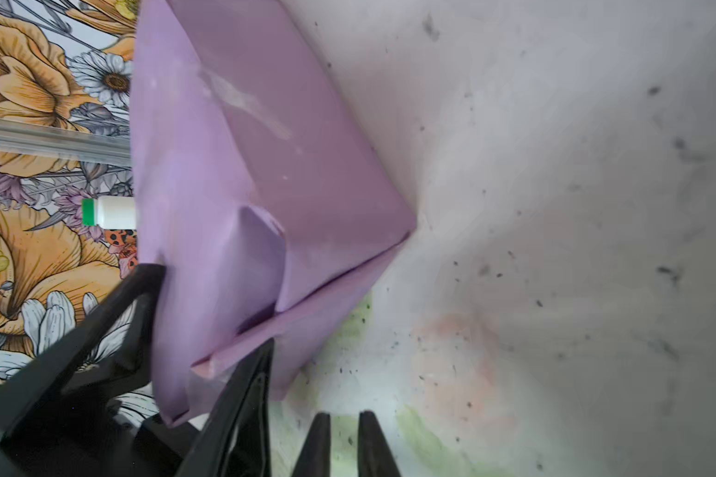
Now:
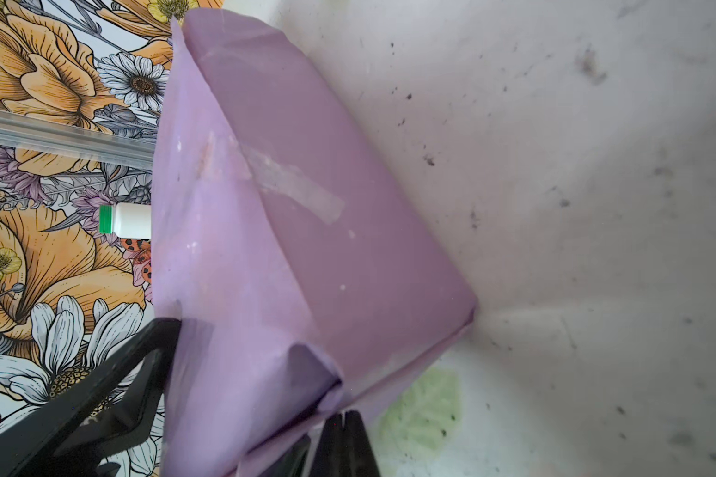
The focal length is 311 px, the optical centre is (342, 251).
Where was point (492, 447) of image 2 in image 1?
[391, 318]
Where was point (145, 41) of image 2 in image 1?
[115, 39]
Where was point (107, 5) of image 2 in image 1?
[76, 5]
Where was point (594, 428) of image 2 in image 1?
[443, 280]
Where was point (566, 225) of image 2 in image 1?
[423, 144]
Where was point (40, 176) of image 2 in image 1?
[21, 177]
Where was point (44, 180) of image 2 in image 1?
[24, 181]
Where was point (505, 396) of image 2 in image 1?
[397, 278]
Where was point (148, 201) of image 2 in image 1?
[129, 197]
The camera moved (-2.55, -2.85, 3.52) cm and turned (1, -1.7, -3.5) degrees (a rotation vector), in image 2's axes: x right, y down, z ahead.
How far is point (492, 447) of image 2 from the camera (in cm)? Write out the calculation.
In image 1: (391, 318)
Lens distortion: small, but non-square pixels can throw off triangulation
Depth ≈ 10.2 cm
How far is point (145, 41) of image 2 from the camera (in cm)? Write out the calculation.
In image 1: (115, 39)
Lens distortion: small, but non-square pixels can throw off triangulation
Depth ≈ 45.0 cm
